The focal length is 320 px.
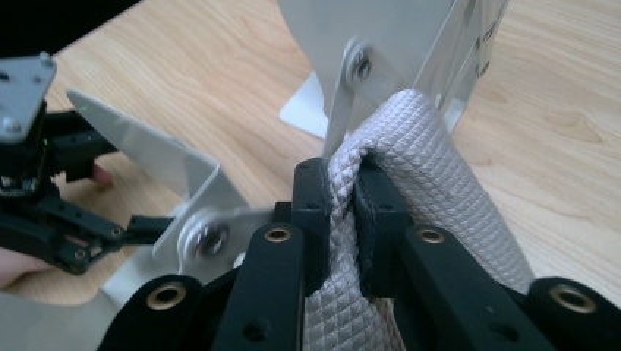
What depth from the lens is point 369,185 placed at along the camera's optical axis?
90 mm

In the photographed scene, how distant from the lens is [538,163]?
0.223m

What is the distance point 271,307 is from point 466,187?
76 millimetres

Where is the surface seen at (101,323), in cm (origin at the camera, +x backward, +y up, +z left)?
(-21.6, -10.2, 14.2)

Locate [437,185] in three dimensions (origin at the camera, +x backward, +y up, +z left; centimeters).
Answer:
(-9.8, -0.3, -3.9)

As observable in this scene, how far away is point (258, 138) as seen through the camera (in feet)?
0.898

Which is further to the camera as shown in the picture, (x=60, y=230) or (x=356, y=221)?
(x=60, y=230)

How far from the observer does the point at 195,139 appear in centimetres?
28.4

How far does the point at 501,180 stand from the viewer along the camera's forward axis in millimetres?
221

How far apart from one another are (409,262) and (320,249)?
2.2 centimetres

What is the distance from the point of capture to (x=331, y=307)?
3.13 inches

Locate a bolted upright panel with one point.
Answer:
(381, 29)

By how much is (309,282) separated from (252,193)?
0.174m

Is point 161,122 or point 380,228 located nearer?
point 380,228

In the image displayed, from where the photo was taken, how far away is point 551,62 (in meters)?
0.265

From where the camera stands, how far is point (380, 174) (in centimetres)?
9.6

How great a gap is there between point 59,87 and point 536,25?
1.622 ft

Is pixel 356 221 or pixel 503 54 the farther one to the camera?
pixel 503 54
